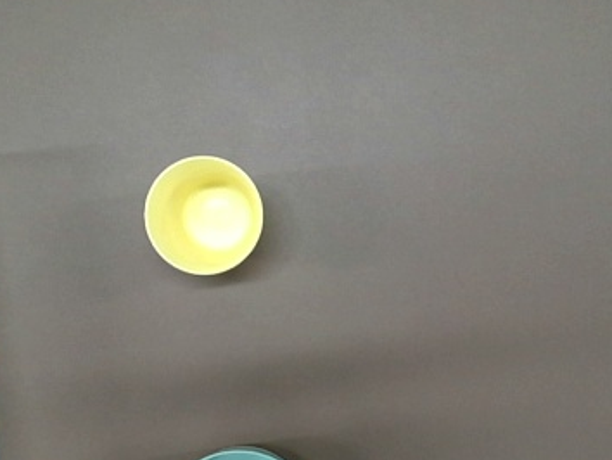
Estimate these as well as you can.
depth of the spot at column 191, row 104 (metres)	0.51
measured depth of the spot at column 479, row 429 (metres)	0.52
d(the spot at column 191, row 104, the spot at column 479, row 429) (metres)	0.34
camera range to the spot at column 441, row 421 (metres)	0.52
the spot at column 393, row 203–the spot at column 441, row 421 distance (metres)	0.18
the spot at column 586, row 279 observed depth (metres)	0.52
